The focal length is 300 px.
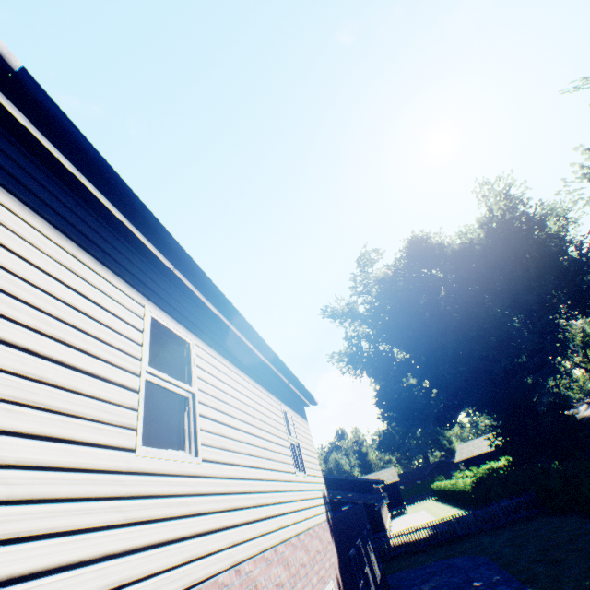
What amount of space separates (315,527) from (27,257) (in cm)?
730

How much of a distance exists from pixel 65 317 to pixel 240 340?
3.71m

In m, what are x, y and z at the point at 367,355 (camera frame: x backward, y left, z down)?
(-34.28, -8.41, 7.02)

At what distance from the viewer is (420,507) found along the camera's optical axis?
1928 inches

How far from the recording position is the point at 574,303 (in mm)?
28969

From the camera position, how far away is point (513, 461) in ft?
90.0

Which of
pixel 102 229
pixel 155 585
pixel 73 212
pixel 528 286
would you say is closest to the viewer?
pixel 155 585

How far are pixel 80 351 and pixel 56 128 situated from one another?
6.09 ft

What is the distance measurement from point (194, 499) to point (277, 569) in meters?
2.21

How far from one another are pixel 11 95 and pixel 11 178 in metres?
0.61

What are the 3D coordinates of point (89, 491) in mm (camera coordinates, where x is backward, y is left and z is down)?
(-1976, 1374, 1318)

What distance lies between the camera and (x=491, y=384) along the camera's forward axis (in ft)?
90.2

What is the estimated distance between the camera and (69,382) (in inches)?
83.7

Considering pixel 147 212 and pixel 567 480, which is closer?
pixel 147 212

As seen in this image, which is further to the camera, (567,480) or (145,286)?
(567,480)

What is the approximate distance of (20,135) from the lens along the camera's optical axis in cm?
244

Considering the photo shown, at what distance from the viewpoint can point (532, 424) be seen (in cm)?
2486

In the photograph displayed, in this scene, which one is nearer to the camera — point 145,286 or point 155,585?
point 155,585

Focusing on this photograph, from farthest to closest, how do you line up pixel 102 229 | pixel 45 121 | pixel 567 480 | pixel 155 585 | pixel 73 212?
pixel 567 480
pixel 102 229
pixel 73 212
pixel 45 121
pixel 155 585

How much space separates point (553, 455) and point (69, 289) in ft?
117

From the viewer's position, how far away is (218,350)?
16.2 feet

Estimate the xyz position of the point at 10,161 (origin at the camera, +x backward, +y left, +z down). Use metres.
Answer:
(-2.33, 2.25, -1.05)

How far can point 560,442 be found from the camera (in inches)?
955
